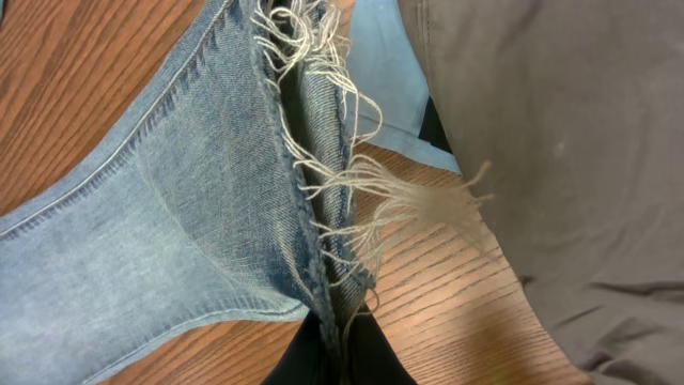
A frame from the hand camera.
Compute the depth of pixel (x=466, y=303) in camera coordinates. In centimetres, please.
26.9 cm
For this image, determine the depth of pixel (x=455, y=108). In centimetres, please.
20.7 cm
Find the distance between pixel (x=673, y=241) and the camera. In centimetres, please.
19.8 cm
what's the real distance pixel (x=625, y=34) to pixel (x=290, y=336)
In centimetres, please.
32.2 cm
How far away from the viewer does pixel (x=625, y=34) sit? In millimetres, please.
176 mm
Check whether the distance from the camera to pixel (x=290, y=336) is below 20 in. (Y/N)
Y
